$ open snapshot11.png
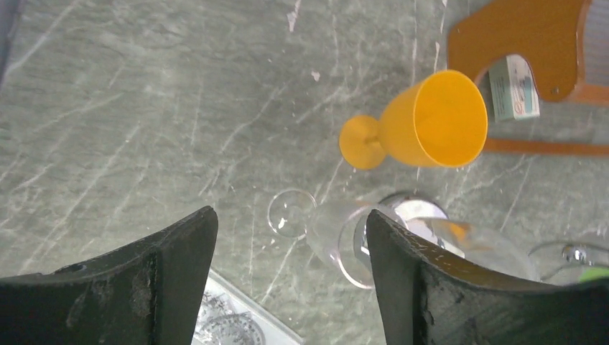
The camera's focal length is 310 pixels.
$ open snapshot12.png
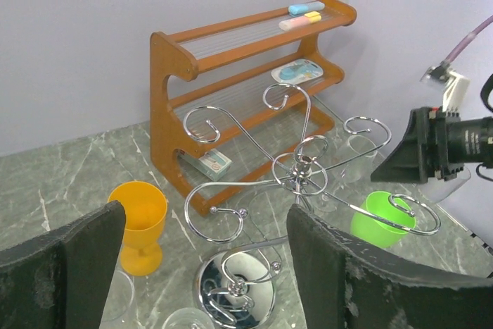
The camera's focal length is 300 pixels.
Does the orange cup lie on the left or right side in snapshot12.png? left
